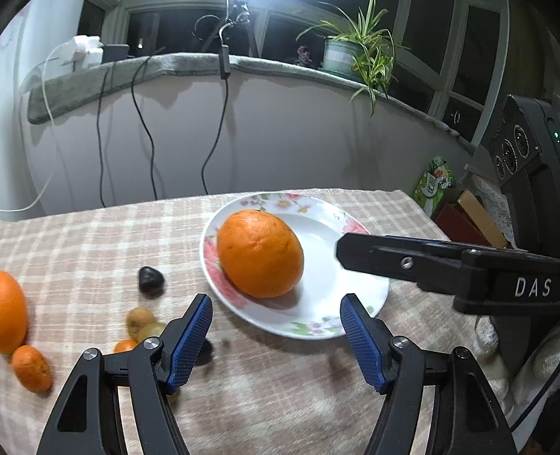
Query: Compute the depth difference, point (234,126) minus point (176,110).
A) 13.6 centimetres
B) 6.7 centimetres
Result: B
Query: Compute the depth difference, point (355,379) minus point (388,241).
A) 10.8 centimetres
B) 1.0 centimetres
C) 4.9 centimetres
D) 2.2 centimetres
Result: C
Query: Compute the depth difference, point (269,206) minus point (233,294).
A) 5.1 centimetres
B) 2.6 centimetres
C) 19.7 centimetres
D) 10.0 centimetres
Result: D
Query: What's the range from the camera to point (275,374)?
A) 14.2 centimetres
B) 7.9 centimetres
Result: A
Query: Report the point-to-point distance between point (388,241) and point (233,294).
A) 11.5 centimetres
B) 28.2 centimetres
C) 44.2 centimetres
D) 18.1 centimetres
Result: A
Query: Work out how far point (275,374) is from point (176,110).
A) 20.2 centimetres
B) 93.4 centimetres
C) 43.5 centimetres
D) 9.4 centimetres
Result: C
